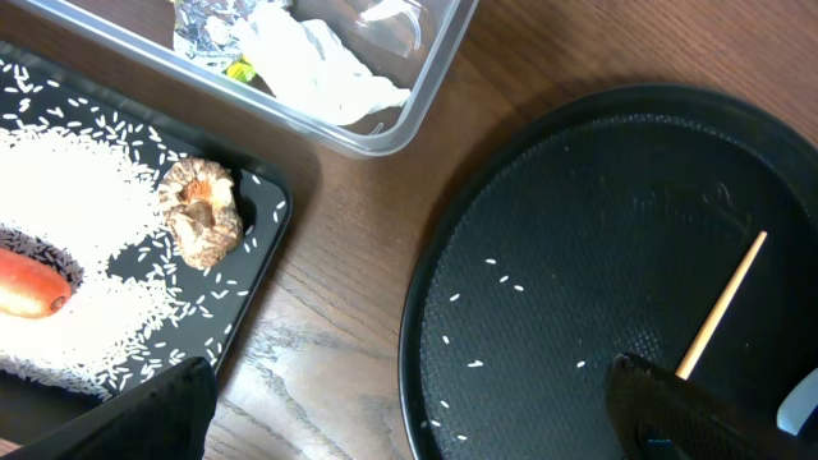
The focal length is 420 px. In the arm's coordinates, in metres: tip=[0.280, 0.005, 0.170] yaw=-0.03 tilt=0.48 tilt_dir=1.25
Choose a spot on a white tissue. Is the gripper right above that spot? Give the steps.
White tissue: pixel (322, 83)
Going straight down, the gripper lands at: (370, 283)
Gap right in the picture ≈ -0.031 m
Gap up in the picture ≈ 0.121 m
Picture right, in the arm's axes = (cos(yaw), sin(yaw)) = (cos(-0.03), sin(-0.03)) = (1.000, -0.030)
Picture up, in the arm's axes = (-sin(yaw), cos(yaw)) = (0.030, 1.000)
Move = gap right · picture right + gap up · picture up = -0.031 · (1.000, -0.030) + 0.121 · (0.030, 1.000) = (-0.027, 0.122) m
Goal = tip + move = (0.280, 0.005) + (-0.027, 0.122) = (0.253, 0.127) m
Length of the move = √((-0.027)² + 0.122²) = 0.125 m
Lined up (within 0.02 m)? 0.125 ≥ 0.02, so no
